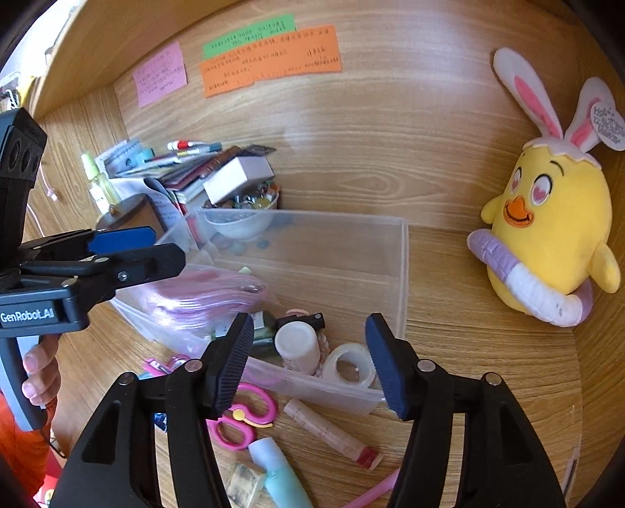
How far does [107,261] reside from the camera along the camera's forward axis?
0.276 ft

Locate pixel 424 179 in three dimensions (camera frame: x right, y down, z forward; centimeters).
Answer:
(14.9, -10.2, 27.2)

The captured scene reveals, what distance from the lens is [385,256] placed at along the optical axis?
241 millimetres

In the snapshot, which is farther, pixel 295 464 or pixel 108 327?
pixel 108 327

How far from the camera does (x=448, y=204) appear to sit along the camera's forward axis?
10.98 inches

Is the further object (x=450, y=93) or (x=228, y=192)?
(x=228, y=192)

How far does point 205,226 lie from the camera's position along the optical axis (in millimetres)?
308

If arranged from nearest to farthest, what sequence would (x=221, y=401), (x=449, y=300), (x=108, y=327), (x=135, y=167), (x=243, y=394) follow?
(x=221, y=401) < (x=243, y=394) < (x=449, y=300) < (x=108, y=327) < (x=135, y=167)

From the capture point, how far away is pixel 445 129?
219 millimetres

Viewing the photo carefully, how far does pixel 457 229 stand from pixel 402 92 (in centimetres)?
20.0

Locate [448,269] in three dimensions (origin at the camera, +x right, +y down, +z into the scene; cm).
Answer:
(16.7, 1.1, 25.2)

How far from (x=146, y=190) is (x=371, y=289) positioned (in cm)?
32.3

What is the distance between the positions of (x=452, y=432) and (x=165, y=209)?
427 mm

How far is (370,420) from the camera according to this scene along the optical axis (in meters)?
0.152

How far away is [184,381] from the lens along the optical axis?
0.063m

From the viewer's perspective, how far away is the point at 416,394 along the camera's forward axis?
6.4cm

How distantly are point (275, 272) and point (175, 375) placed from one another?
226 millimetres
